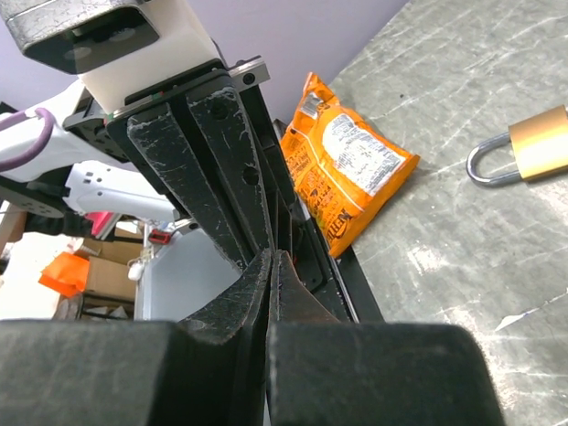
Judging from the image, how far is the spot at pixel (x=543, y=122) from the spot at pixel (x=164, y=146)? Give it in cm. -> 37.1 centimetres
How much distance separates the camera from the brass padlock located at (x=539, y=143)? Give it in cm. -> About 34.7 centimetres.
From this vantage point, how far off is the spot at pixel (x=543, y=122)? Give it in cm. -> That's 35.1 centimetres.
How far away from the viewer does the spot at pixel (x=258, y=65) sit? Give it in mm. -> I'd estimate 168 millimetres.
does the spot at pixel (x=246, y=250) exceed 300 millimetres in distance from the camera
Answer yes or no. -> No
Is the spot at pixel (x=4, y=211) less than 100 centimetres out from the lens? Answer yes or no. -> Yes
